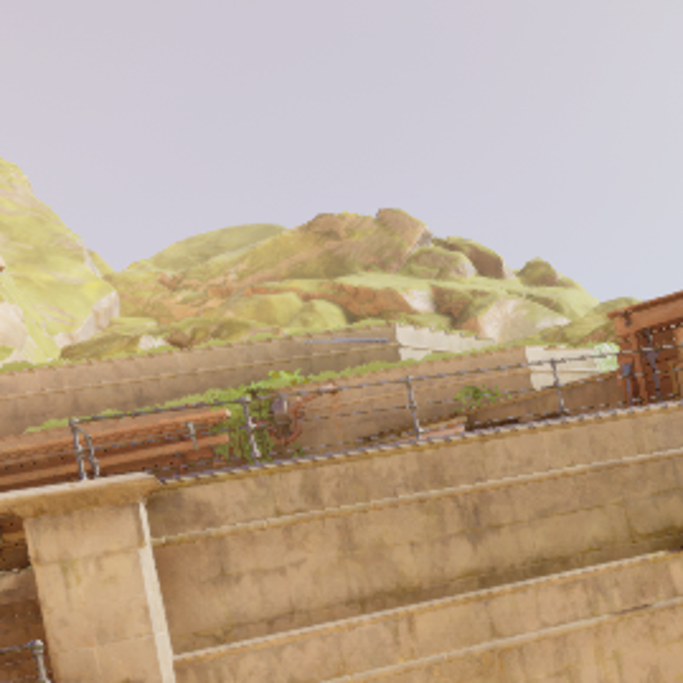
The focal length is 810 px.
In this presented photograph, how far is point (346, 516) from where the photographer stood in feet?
34.4

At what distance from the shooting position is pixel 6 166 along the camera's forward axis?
35.0 metres

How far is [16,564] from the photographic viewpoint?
15588 mm

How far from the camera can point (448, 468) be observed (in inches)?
425

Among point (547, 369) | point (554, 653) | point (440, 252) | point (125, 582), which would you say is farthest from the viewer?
point (440, 252)

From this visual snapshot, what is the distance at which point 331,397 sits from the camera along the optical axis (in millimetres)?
18302

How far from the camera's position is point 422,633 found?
9.97 meters

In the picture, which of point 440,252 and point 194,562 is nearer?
point 194,562

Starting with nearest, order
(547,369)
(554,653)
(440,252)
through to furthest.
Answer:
(554,653)
(547,369)
(440,252)

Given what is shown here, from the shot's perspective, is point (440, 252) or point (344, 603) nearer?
point (344, 603)

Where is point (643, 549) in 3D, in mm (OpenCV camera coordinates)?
(4303, 2944, 10765)

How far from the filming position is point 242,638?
32.6 feet

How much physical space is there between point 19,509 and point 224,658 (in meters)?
2.79

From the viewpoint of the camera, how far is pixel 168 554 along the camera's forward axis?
1015cm

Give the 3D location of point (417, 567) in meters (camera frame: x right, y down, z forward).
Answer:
(0.99, 2.99, 10.39)

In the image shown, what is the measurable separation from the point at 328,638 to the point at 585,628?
3.42m

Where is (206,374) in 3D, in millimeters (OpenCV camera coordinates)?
(-2985, 969, 20316)

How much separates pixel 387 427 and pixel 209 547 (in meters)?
8.22

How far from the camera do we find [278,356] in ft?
67.2

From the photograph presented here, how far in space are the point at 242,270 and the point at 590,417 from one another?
23.1 metres

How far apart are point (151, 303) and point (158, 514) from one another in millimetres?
23040

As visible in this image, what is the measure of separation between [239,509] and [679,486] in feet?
20.3
